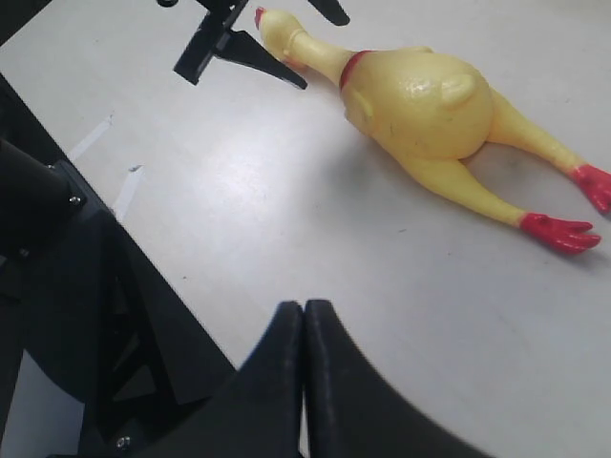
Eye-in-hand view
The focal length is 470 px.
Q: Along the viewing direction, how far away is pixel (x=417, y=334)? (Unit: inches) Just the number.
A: 13
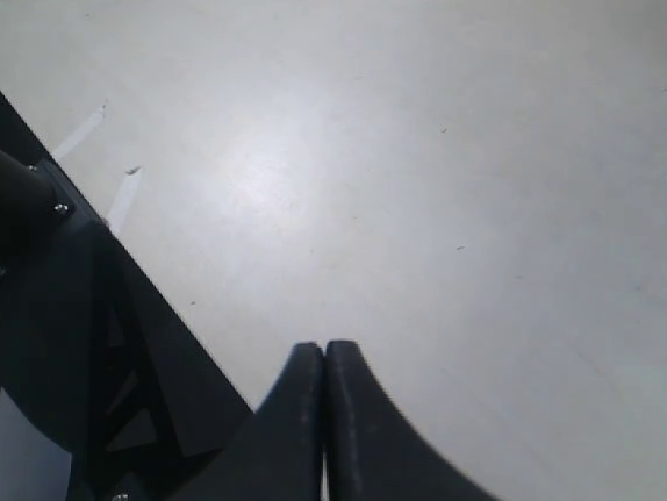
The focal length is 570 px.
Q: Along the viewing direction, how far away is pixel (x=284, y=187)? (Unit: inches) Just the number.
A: 18
